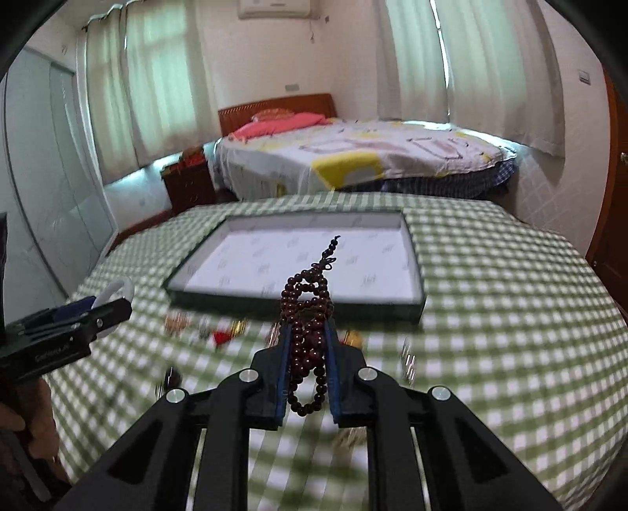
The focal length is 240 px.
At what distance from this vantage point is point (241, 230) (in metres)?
0.461

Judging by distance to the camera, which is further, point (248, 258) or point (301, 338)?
point (248, 258)

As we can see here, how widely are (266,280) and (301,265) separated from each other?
5.3 cm

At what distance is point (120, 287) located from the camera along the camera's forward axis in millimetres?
183

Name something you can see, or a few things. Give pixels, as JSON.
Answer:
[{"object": "dark bead string", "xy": [308, 315]}]

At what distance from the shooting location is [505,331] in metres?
0.192

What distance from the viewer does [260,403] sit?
69mm

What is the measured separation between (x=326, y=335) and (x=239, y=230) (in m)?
0.394

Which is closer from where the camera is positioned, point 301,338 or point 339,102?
point 301,338

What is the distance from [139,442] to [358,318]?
22.7 centimetres

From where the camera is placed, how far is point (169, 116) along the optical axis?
1729mm

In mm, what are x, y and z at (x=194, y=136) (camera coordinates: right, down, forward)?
(-1119, -1335, 1956)

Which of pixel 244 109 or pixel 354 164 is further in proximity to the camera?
pixel 244 109

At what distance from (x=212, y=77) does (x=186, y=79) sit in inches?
11.72

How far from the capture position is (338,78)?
2.116 m

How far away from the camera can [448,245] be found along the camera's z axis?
33.4 cm

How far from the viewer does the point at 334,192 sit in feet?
1.974

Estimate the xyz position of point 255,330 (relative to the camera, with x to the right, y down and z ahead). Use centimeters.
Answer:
(-5.6, 6.7, 25.8)
